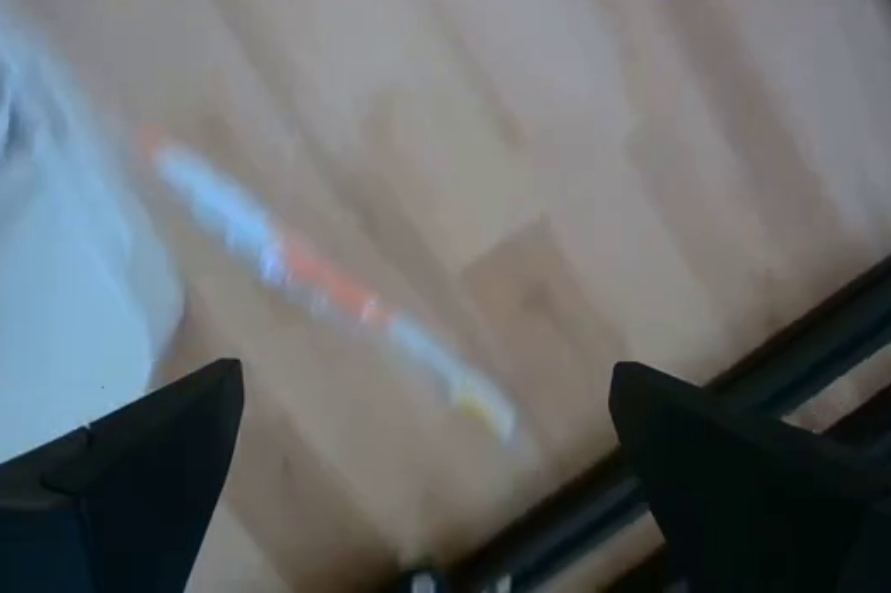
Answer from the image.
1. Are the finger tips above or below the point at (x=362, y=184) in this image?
Below.
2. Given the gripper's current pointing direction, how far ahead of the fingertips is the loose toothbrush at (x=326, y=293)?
Approximately 4.5 inches.
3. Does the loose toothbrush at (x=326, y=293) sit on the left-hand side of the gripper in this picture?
yes
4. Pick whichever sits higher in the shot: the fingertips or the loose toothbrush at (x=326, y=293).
The loose toothbrush at (x=326, y=293).
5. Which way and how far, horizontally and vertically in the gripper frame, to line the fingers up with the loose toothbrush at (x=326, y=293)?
Left by 1.2 inches, then down by 1.0 inches.
